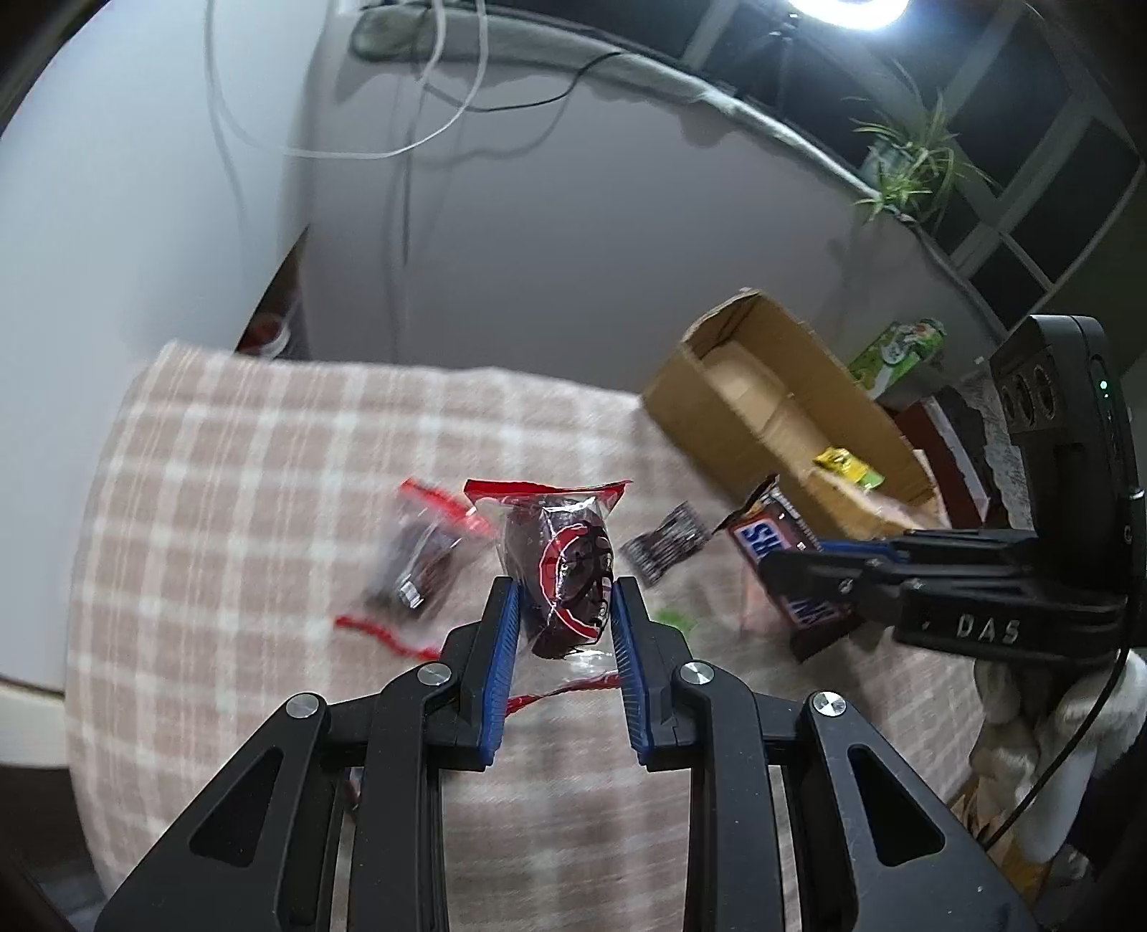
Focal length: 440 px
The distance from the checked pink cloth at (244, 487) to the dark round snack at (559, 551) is 179 mm.
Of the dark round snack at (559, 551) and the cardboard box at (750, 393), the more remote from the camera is the cardboard box.
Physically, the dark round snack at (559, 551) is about 40 mm in length.
